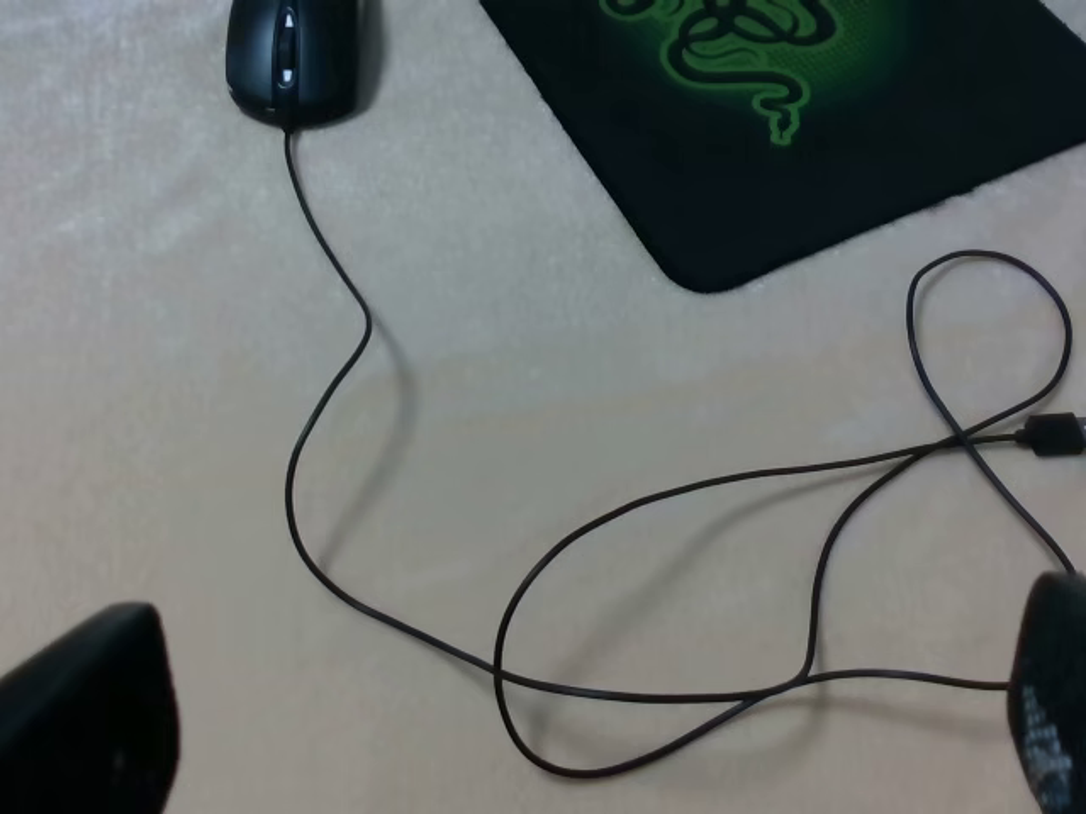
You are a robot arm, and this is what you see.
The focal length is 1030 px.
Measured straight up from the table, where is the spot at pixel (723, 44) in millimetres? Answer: 0
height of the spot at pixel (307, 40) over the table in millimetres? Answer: 25
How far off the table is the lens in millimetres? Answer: 335
